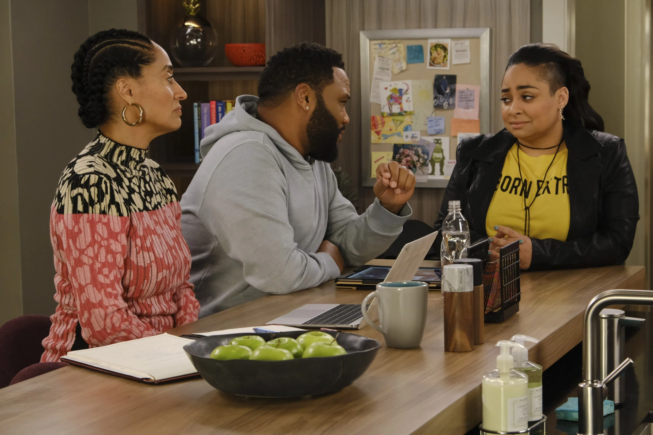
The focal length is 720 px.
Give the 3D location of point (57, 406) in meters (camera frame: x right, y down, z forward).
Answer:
(-0.39, 0.28, 1.06)

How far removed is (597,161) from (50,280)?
286 cm

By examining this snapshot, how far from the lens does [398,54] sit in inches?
155

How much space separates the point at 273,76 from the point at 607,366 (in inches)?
55.2

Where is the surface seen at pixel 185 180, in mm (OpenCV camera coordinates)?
(-832, -215, 4238)

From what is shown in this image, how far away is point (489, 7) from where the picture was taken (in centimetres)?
381

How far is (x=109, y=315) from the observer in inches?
61.7

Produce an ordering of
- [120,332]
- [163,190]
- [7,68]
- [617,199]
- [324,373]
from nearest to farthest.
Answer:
[324,373] → [120,332] → [163,190] → [617,199] → [7,68]

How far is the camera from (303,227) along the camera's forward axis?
2193 millimetres

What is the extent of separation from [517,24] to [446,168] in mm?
834

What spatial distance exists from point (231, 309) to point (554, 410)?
29.4 inches

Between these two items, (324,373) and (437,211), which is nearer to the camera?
(324,373)

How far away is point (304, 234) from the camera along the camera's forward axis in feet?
7.25

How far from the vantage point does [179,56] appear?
399cm

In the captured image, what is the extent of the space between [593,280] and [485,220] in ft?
1.79

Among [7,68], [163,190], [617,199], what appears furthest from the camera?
[7,68]

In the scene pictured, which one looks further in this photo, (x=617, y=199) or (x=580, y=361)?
(x=617, y=199)

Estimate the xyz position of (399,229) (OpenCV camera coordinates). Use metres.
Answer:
(0.23, 0.04, 2.33)

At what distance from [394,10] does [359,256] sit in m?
2.06

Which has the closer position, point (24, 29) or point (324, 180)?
point (324, 180)

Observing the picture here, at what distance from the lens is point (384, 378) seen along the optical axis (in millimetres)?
1154

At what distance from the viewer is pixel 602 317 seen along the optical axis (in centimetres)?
131

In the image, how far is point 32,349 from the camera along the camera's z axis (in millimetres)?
1723
